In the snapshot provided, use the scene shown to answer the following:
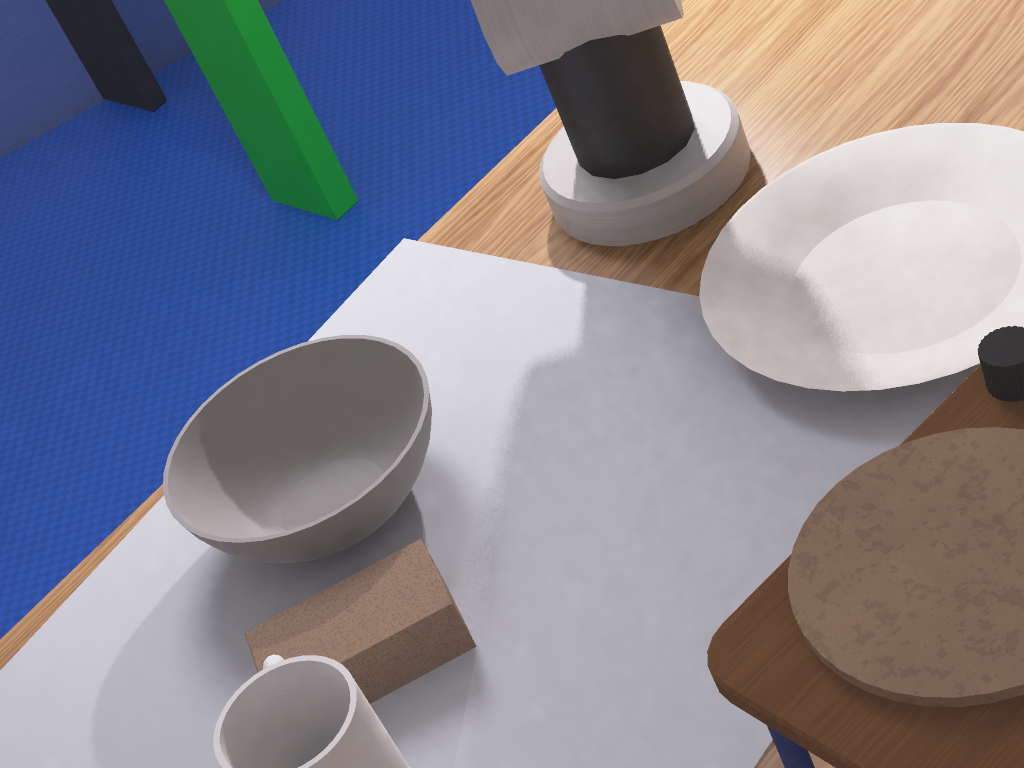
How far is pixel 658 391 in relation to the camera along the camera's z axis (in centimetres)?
104.7

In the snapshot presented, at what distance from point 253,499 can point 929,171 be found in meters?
0.436

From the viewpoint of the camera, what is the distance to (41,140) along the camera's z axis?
343.8 cm

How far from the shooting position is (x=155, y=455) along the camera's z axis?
2598 mm

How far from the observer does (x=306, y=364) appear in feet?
3.614

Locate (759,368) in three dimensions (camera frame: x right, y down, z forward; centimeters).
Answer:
(13.2, -0.8, 99.6)

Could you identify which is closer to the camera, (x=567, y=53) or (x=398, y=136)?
(x=567, y=53)

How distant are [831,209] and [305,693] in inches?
17.47

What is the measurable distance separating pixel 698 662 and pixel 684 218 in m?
0.340

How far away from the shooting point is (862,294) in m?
1.041

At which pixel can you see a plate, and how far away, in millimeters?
[875, 260], 1059 millimeters

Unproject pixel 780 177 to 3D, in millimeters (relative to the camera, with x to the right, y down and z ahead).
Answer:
(160, -123, 1114)

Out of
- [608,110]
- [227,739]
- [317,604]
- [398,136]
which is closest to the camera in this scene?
[227,739]

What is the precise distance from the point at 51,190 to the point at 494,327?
2300 millimetres

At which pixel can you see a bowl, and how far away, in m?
(303, 450), 1.104 m

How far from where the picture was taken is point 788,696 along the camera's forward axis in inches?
19.72

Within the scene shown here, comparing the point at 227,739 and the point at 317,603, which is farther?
the point at 317,603

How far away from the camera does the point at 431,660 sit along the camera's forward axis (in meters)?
0.946

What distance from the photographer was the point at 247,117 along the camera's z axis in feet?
9.305
